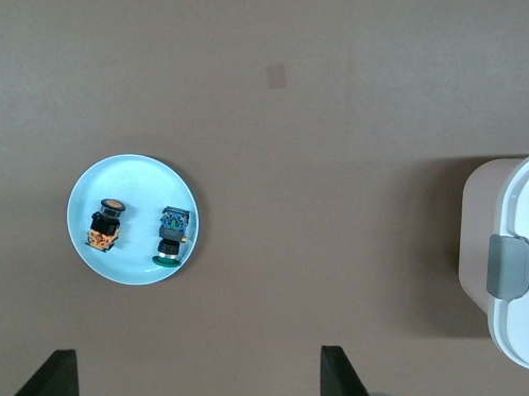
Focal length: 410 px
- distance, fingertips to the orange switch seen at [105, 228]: 42.4 centimeters.
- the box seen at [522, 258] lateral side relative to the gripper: Right.
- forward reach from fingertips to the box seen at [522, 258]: 24.1 centimeters.
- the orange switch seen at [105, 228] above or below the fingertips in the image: Above.
